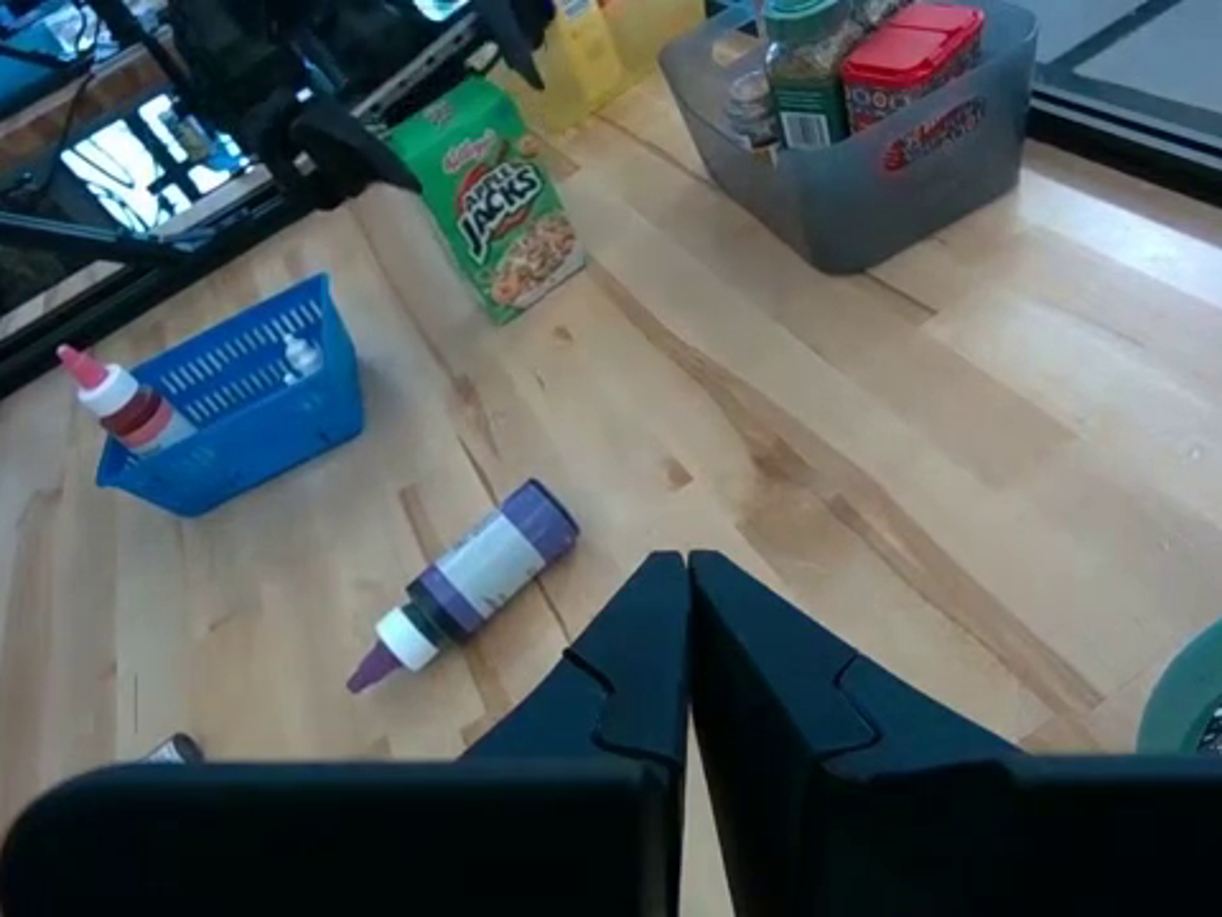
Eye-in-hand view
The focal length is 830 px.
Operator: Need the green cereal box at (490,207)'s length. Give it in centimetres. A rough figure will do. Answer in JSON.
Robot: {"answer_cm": 13}
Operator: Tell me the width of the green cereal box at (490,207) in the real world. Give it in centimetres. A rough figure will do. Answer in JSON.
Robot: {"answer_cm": 7}
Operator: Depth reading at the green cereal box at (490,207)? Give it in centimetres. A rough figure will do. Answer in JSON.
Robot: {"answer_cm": 48}
